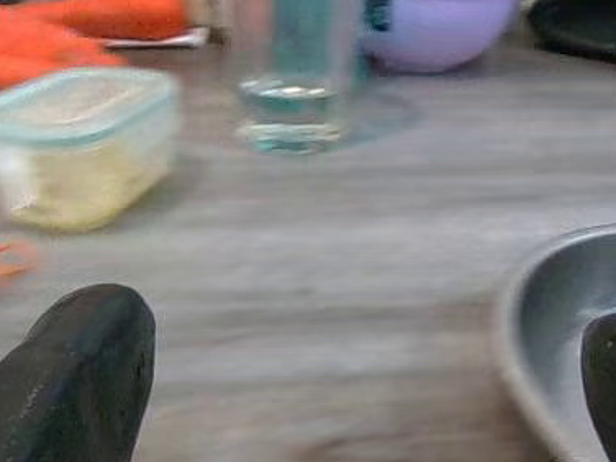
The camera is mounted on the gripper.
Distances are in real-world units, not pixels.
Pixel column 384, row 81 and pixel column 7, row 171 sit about two hundred ninety-two millimetres from each other.
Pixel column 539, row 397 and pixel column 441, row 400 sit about forty millimetres from each other.
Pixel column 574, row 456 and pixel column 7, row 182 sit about two hundred seventeen millimetres from each other.
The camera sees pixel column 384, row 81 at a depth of four hundred seventy-six millimetres.
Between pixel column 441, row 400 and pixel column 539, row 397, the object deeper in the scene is pixel column 441, row 400.
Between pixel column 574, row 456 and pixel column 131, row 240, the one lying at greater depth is pixel column 131, row 240.
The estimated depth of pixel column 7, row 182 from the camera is two hundred fifty-four millimetres.
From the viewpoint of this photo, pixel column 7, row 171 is two hundred fifty millimetres away.
